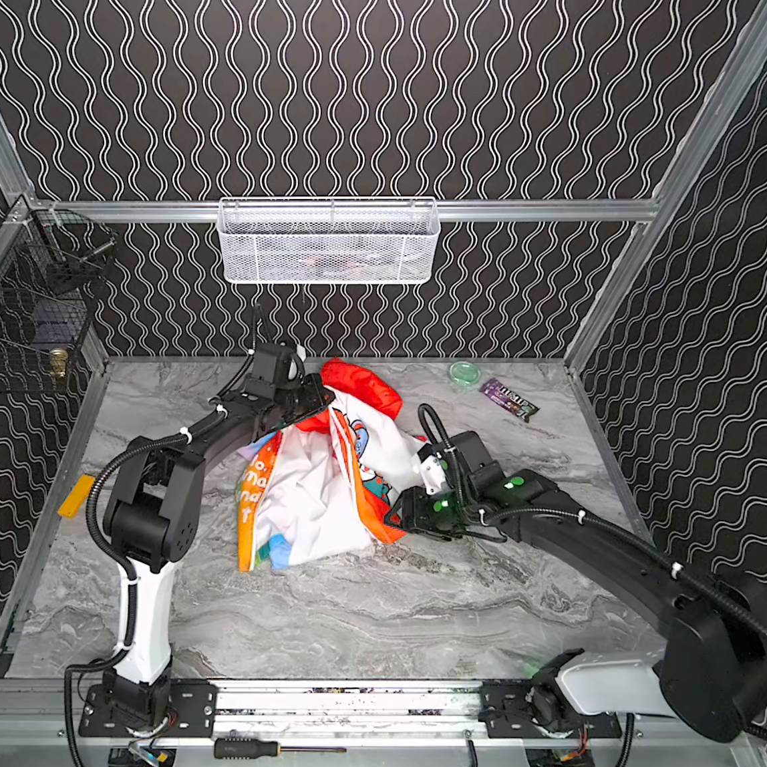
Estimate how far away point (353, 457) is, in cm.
93.0
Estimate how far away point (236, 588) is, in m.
0.88
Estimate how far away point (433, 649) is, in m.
0.82
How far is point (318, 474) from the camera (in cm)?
95.2
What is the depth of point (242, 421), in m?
0.70
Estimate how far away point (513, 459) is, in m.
1.05
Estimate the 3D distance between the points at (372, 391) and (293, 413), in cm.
29.1
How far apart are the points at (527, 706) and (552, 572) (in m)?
0.24
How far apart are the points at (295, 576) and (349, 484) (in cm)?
18.9
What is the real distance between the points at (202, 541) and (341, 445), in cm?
31.5
